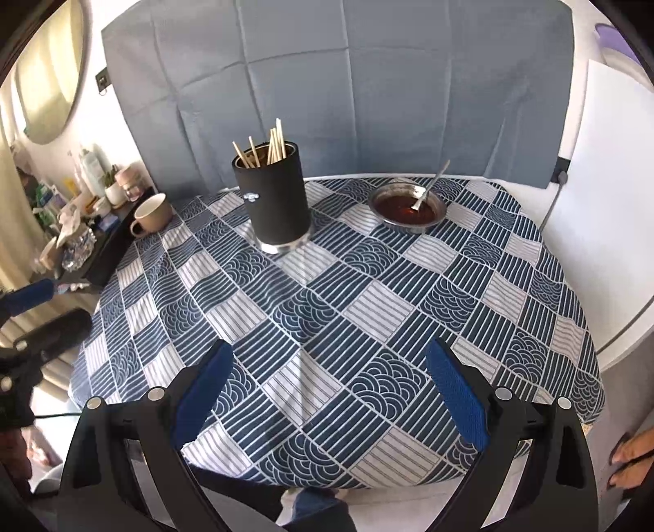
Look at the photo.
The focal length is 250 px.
Please report the distance between the lens and the metal spoon near (427, 188). Use cm. Don't use digits.

forty-five centimetres

Find the distance between pixel (503, 244) and the metal spoon near (427, 188). Use cm. Don't use digits.

nineteen centimetres

Quick one: depth of pixel (370, 455) in cm? Don't use digits.

twenty-two centimetres

Find the depth of pixel (279, 471). Use cm. Don't use digits.

twenty-one centimetres

i need the depth for pixel (369, 406)
Use cm. Don't use digits.

twenty-six centimetres

Need the closer of pixel (264, 119) and pixel (503, 244) to the camera.

pixel (503, 244)

Find the depth of pixel (207, 397). Use cm. Don't use digits.

eight centimetres

